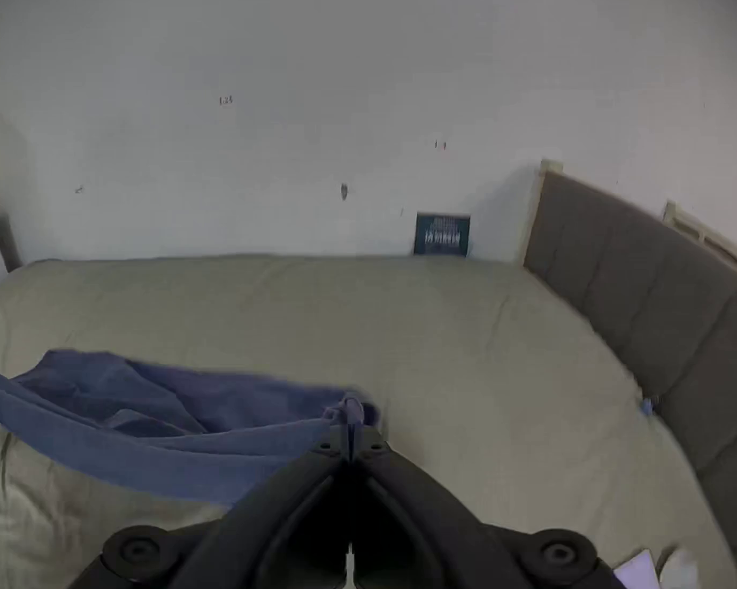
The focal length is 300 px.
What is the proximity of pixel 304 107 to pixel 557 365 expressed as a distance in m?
0.850

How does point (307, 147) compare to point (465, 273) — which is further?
point (307, 147)

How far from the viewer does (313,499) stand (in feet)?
0.221

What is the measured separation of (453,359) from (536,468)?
0.213m

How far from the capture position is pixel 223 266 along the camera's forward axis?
0.727m

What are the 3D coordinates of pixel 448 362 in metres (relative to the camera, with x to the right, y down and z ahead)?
(0.127, 0.107, 0.462)

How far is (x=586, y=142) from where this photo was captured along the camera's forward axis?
31.88 inches

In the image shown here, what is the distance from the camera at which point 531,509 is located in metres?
0.259

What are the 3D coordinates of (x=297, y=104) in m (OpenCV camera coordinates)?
(-0.192, -0.524, 0.716)

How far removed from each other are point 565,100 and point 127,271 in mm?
1471

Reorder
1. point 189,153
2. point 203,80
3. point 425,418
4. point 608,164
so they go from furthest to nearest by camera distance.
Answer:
1. point 608,164
2. point 189,153
3. point 203,80
4. point 425,418

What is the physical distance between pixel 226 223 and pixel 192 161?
226mm

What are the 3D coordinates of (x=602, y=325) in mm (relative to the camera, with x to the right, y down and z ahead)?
(489, 64, 513)

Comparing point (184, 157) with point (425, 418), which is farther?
point (184, 157)

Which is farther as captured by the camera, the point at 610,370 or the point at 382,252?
the point at 382,252

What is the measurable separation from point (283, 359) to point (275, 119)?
26.06 inches

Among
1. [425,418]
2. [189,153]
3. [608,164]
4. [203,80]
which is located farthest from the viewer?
[608,164]

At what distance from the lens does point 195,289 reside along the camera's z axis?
0.626 metres

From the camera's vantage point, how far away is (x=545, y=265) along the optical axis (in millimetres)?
736

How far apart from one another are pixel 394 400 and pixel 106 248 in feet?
3.758

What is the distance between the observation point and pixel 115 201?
2.519ft

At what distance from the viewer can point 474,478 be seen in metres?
0.301

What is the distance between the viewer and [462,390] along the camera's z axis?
1.355 feet
